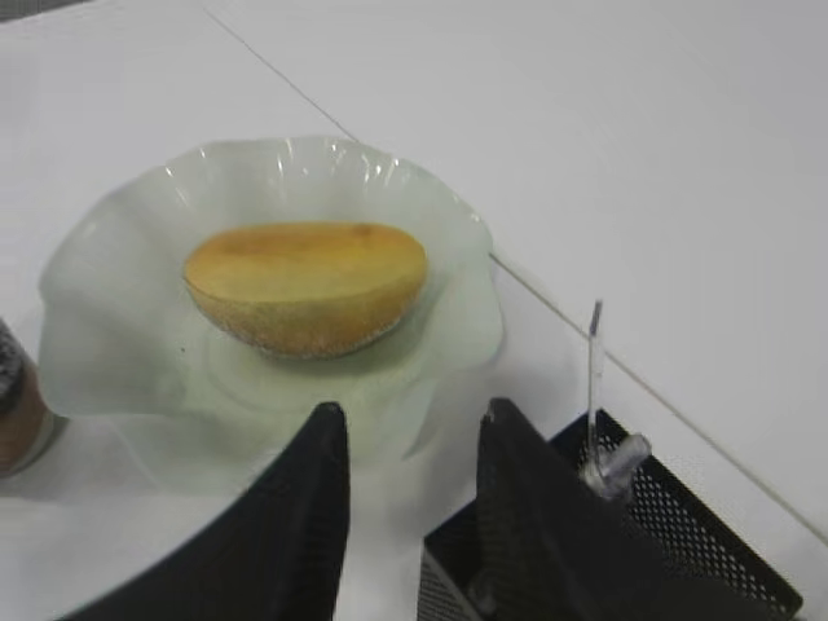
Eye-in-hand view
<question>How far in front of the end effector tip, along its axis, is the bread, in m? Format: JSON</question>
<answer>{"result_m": 0.17}</answer>
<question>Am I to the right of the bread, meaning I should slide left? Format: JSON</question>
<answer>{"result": true}</answer>
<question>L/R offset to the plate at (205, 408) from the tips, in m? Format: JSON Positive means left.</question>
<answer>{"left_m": 0.10}</answer>
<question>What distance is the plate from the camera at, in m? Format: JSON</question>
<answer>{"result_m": 0.32}</answer>
